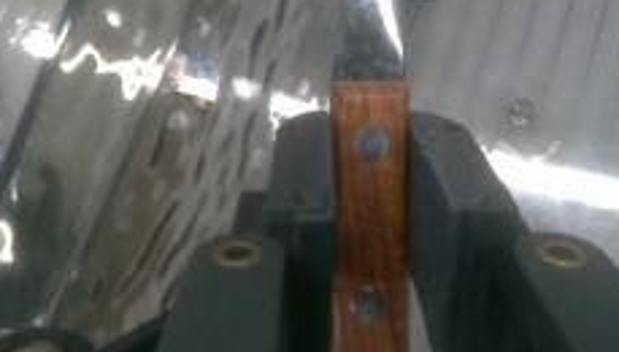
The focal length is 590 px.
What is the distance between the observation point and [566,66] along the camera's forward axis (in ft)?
0.587

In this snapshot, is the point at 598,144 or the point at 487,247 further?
the point at 598,144

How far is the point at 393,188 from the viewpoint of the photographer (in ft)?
0.284

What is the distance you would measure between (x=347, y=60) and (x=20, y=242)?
0.267 feet

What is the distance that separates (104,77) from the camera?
13.9cm

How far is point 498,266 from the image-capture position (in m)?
0.073

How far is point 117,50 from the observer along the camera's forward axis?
14.1 centimetres

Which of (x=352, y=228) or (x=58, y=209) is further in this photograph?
(x=58, y=209)

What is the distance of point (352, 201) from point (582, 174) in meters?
0.114

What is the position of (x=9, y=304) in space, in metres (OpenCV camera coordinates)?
(-0.063, 0.027, 0.127)

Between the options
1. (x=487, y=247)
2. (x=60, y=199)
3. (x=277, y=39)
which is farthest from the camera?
(x=277, y=39)

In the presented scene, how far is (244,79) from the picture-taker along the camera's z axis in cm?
15.6

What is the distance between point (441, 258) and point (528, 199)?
0.109 m

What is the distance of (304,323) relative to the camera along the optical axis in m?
0.075

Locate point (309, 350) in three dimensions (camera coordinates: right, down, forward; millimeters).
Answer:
(0, 22, 76)

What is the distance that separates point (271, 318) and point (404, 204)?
1.34 inches

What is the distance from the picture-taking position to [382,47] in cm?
8.8
